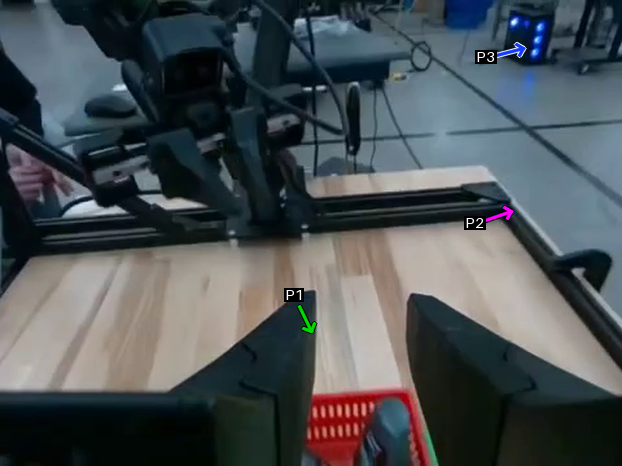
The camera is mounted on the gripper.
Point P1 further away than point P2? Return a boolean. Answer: false
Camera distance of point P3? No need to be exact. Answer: approximately 444 cm
